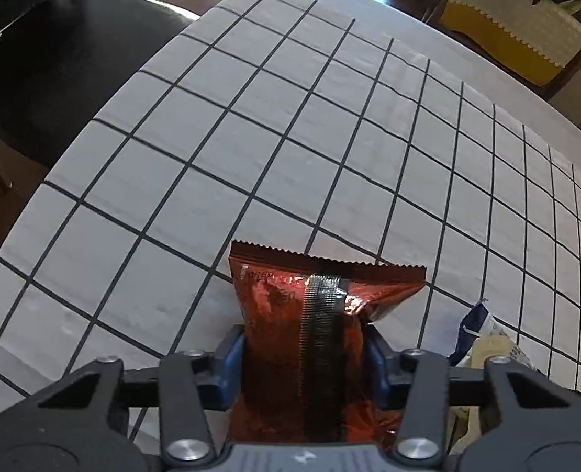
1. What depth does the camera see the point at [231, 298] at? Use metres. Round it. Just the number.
0.18
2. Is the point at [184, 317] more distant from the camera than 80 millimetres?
yes
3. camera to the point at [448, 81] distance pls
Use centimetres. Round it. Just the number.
31
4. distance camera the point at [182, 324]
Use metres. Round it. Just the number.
0.17
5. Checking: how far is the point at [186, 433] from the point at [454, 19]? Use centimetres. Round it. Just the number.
188
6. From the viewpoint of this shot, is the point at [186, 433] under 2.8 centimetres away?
no
